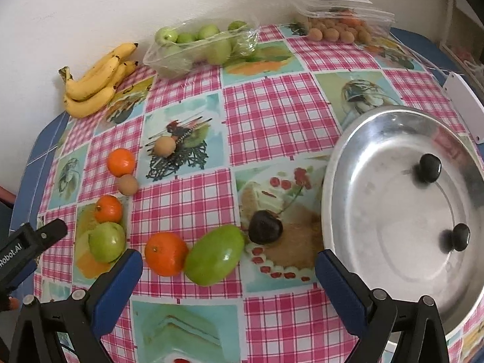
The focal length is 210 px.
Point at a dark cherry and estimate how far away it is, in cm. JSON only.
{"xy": [265, 227], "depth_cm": 15.7}
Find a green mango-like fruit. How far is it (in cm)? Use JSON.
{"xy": [214, 255], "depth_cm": 14.8}
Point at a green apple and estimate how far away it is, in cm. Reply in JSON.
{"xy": [106, 242], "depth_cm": 18.2}
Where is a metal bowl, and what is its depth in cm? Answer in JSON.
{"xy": [355, 176], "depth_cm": 16.3}
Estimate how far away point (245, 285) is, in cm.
16.1
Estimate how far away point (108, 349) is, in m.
0.16
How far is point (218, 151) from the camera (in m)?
0.22
